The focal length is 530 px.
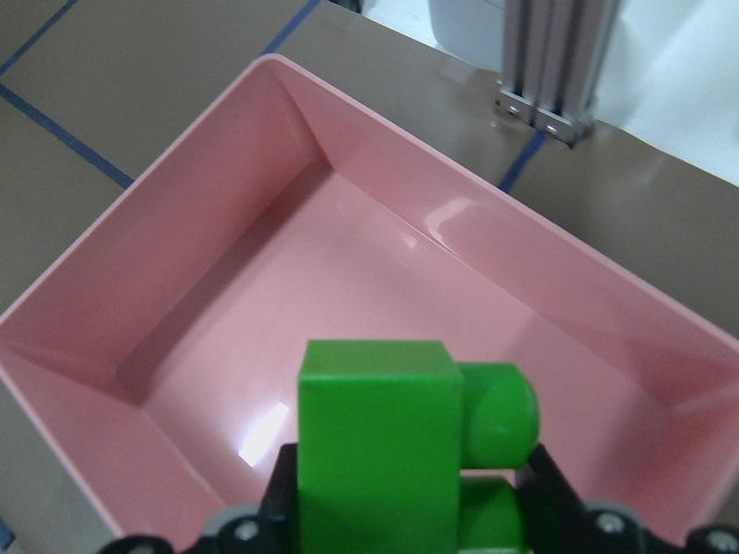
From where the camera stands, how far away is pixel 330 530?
125 mm

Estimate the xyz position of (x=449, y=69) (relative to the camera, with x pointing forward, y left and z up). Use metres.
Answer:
(0.424, -0.058, 0.162)

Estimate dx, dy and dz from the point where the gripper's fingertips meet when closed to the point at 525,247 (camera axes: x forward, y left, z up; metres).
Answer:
(0.124, -0.069, 0.074)

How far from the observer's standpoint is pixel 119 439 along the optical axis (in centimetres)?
31.7

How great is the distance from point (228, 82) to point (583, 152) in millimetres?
299

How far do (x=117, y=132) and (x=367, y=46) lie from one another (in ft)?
0.76

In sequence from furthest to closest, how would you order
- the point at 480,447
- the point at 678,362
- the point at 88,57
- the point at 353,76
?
1. the point at 88,57
2. the point at 353,76
3. the point at 678,362
4. the point at 480,447

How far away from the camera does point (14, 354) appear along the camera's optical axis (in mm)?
302

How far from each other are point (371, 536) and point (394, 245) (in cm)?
26.4

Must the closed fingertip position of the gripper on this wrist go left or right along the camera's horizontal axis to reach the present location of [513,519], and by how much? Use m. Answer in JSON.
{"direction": "right", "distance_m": 0.023}

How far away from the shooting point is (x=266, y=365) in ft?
1.20

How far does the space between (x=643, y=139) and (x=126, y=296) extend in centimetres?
37.4

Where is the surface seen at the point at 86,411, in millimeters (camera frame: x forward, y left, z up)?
(316, 172, -82)

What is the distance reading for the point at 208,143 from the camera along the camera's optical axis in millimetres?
327

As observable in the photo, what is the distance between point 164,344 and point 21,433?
122 millimetres

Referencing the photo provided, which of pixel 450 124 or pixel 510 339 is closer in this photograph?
pixel 510 339

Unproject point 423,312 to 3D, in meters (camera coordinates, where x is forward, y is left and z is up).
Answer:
(0.355, -0.031, -0.026)

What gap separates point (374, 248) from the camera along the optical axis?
1.238ft

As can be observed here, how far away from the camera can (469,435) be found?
13.1cm

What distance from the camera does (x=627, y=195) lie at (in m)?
0.36

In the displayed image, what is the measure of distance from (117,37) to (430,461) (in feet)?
1.77

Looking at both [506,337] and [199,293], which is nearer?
[506,337]

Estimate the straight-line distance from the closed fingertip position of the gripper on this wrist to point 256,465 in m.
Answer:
0.21

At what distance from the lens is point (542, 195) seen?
14.63 inches

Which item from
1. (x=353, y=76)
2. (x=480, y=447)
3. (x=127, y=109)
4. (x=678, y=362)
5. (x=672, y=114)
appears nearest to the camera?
(x=480, y=447)

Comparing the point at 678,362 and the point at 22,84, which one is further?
the point at 22,84

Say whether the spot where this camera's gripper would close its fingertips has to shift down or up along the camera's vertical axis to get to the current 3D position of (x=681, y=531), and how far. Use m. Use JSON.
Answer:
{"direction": "down", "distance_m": 0.049}
